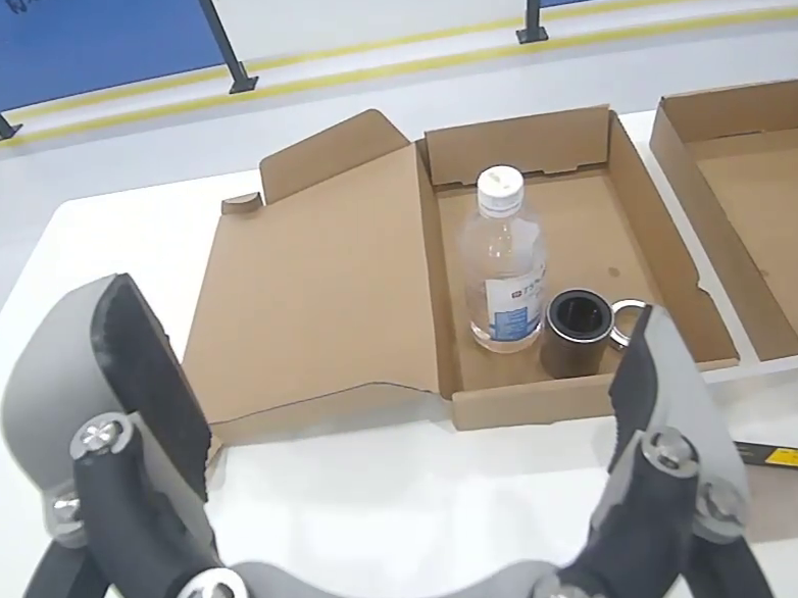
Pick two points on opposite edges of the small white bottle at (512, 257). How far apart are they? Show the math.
Physical size ≈ 5.9 cm
Edges: (463, 264), (545, 254)
Size in the image = sqrt((545 - 463)^2 + (264 - 254)^2) = 83 px
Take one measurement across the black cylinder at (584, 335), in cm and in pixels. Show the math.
Physical size ≈ 4.5 cm
Edges: (544, 330), (607, 339)
Size in the image = sqrt((607 - 544)^2 + (339 - 330)^2) = 64 px
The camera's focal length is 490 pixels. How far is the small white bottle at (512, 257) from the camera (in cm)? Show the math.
Distance from the camera = focal length * physical size / size in the image = 490 * 5.9 / 83 = 34.8 cm
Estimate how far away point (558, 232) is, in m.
0.516
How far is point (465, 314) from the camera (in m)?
0.477
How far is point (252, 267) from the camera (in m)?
0.547
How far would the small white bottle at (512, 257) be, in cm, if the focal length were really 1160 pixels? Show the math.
Distance from the camera = focal length * physical size / size in the image = 1160 * 5.9 / 83 = 82.5 cm
